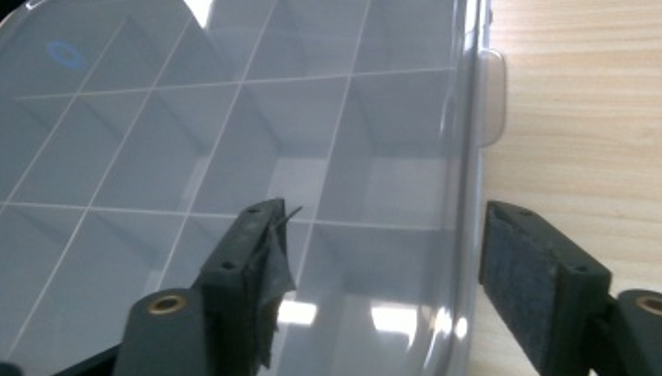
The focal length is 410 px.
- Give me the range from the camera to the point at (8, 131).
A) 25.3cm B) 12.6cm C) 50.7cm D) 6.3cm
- A)
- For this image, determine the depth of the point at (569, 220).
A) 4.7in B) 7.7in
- B)
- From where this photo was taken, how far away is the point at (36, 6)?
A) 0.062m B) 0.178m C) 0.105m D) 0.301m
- D)
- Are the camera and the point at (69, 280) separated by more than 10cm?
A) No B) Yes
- B)
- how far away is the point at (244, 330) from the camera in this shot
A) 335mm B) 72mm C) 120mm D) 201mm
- B)
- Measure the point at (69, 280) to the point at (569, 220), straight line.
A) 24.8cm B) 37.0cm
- A)
